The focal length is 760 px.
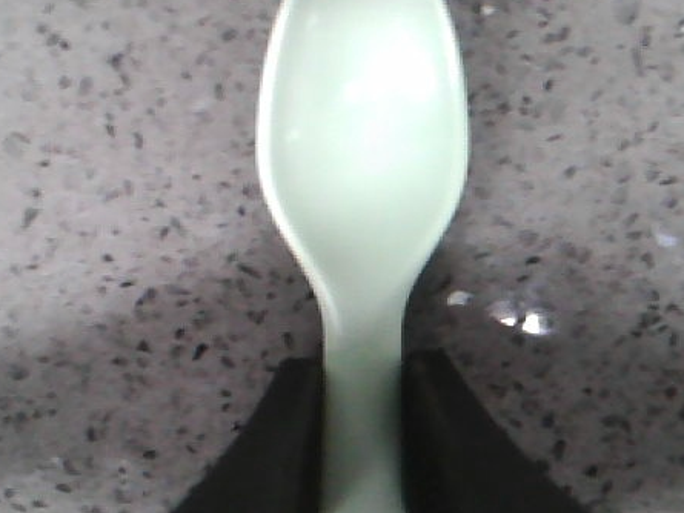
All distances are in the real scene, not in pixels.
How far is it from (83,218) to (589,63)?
9.0 cm

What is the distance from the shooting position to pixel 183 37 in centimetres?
12.1

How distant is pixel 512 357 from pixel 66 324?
0.076 m

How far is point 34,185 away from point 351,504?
0.072 m

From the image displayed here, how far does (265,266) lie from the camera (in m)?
0.126

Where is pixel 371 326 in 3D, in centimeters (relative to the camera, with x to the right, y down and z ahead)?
(0.5, 1.1, 12.0)

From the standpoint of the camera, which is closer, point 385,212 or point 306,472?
point 306,472

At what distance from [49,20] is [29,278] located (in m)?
0.043

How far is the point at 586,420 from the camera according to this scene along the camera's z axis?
13.5 centimetres

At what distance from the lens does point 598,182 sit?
5.18 inches

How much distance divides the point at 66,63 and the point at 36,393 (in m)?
0.055

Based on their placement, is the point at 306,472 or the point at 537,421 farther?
the point at 537,421

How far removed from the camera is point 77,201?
128 mm

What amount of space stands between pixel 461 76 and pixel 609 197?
3.7 cm

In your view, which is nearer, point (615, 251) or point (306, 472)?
point (306, 472)

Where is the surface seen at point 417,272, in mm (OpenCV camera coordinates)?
(12, 3, 124)

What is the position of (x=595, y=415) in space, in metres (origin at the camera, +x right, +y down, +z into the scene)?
(0.045, 0.028, 0.135)

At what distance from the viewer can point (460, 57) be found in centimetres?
12.7

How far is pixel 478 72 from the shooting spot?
12.8 centimetres

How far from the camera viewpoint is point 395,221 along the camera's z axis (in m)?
0.119

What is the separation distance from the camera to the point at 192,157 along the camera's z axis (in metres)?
0.123
